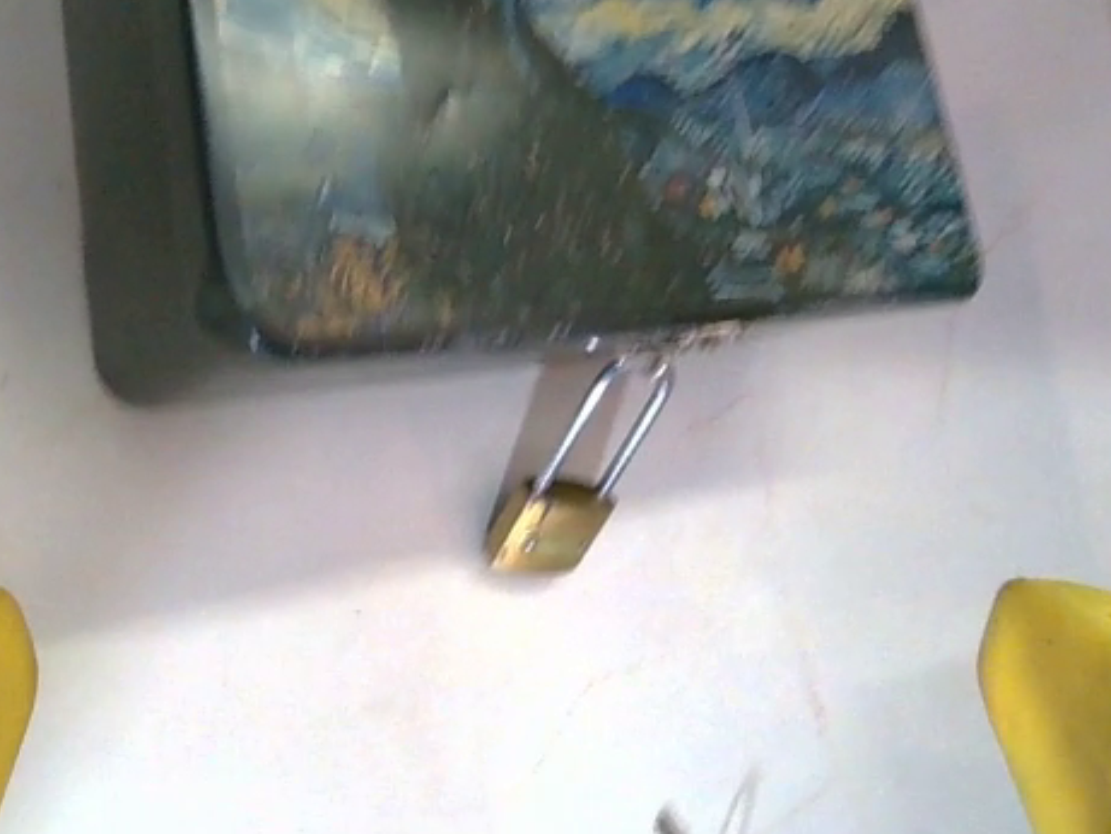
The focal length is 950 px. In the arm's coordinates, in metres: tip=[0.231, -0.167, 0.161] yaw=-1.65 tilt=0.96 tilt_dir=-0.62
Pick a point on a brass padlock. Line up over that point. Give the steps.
Brass padlock: at (548, 521)
Spot straight below the gripper: (111, 606)
Error right in the picture ~ 0.106 m
Error up in the picture ~ 0.020 m
Picture right, in the arm's axes = (cos(yaw), sin(yaw)) = (cos(-1.65), sin(-1.65)) = (-0.079, -0.997)
Picture up, in the arm's axes = (-sin(yaw), cos(yaw)) = (0.997, -0.079)
Move = error right * picture right + error up * picture up = 0.106 * (-0.079, -0.997) + 0.020 * (0.997, -0.079) = (0.012, -0.107) m
Target = tip + move = (0.231, -0.167) + (0.012, -0.107) = (0.243, -0.274) m
Length of the move = sqrt(0.012**2 + (-0.107)**2) = 0.108 m
Lined up before moving (within 0.02 m)? 0.108 >= 0.02, so no
